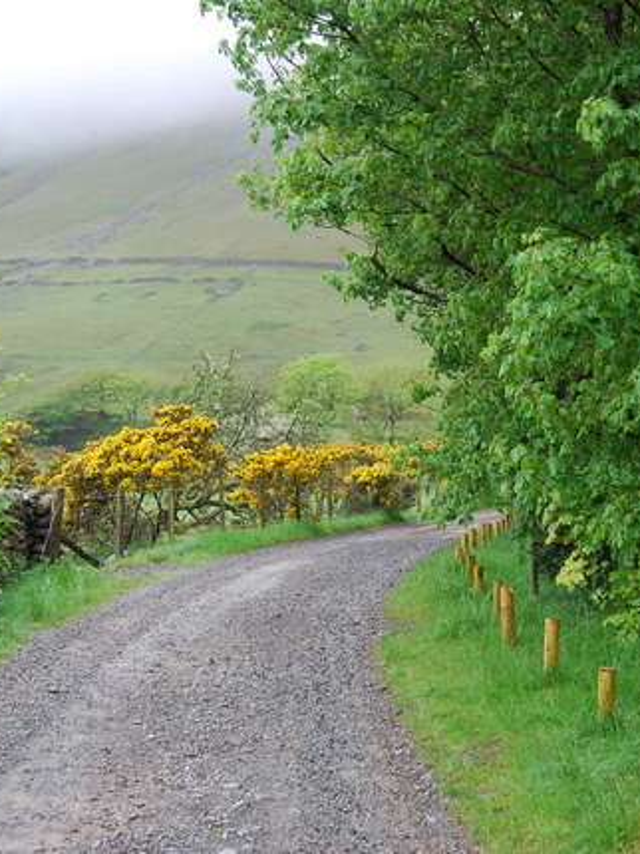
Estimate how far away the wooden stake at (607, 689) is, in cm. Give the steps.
Edges: (606, 666), (606, 717)
Real size ≈ 40.6 cm
Size in pixels = 717 - 666 = 51 px
Focal length ≈ 840 px
Depth = focal length · real size / size in pixels = 840 · 40.6 / 51 = 668.7 cm
